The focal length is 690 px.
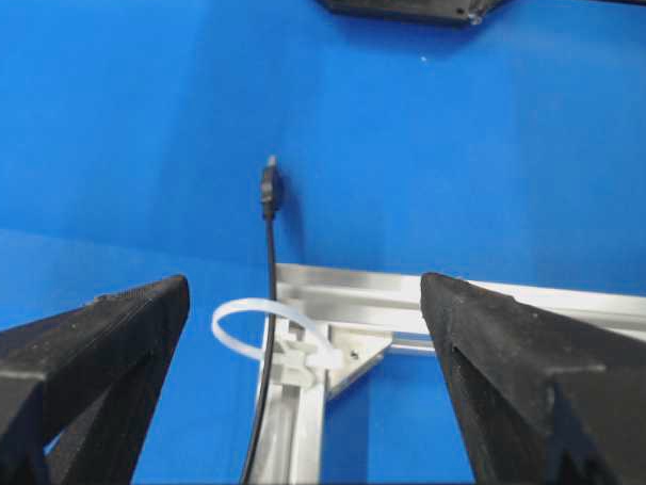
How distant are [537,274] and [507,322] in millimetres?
271

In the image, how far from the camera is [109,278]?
0.344 metres

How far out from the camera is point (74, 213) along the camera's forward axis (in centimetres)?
36.3

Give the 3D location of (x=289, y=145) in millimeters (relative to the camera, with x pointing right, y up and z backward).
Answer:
(-19, 55, -397)

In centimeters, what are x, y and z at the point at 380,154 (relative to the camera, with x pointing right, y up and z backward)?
(3.3, 5.1, -39.9)

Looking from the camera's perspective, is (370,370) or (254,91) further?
(254,91)

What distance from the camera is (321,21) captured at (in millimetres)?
453

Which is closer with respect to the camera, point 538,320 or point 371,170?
point 538,320

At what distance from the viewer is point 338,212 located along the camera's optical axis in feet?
1.233

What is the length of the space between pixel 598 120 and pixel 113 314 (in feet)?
1.251

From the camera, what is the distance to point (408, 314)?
0.314m

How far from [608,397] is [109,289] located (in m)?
0.297

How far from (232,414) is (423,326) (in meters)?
0.095

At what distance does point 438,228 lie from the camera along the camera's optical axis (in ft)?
1.233

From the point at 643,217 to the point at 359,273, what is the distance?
0.177 m

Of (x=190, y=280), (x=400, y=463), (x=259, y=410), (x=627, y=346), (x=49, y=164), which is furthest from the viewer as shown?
(x=49, y=164)

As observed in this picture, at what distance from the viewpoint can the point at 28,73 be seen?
1.350ft

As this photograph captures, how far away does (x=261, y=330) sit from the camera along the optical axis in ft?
1.103

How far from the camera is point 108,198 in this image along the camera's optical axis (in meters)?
0.369

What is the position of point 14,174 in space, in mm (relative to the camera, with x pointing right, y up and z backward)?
(-167, 37, -373)

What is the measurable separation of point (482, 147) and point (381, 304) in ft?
0.456

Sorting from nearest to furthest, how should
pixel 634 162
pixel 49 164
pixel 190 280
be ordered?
pixel 190 280, pixel 49 164, pixel 634 162
